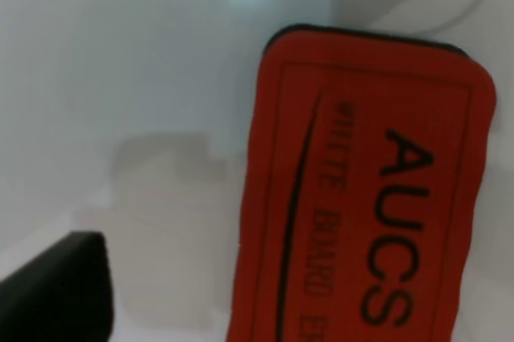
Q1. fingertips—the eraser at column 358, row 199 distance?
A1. approx. 0.039 meters

